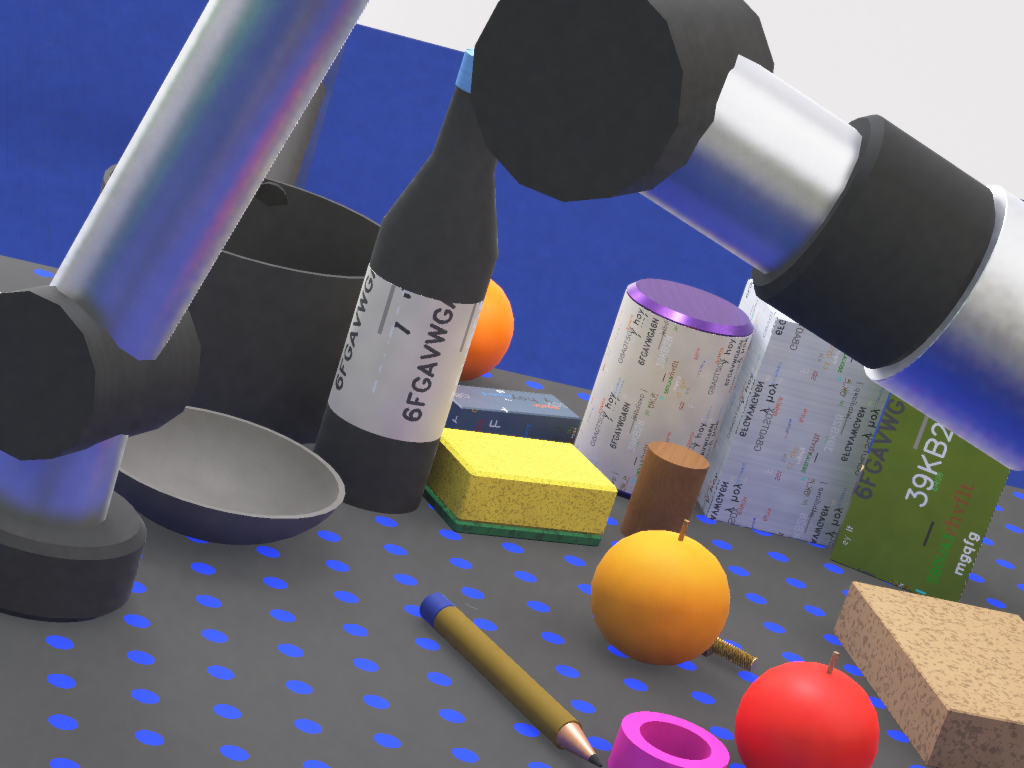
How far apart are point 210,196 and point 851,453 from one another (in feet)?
1.738

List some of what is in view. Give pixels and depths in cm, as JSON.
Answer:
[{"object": "marker", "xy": [507, 677], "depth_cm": 108.9}, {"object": "bottle", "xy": [415, 319], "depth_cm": 122.2}]

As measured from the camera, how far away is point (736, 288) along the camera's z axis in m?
4.556

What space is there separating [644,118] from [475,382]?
30.60 inches

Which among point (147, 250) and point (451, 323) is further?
point (451, 323)

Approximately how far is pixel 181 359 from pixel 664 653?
272 millimetres

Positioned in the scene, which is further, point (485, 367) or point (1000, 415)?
point (485, 367)

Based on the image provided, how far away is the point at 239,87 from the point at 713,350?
466mm

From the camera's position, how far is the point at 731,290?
453.1 cm

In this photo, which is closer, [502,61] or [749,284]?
[502,61]

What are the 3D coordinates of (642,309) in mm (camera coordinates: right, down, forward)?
(71, -40, 1362)

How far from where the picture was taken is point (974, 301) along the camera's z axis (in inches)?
29.83

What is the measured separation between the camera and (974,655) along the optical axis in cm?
123.0

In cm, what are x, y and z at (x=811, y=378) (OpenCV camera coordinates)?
(16.4, -0.3, 137.4)

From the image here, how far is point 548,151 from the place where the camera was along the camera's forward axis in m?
0.744

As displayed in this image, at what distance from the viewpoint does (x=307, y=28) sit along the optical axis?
0.945 metres

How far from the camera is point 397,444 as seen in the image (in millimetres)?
1243

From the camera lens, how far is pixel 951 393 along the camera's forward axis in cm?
77.4
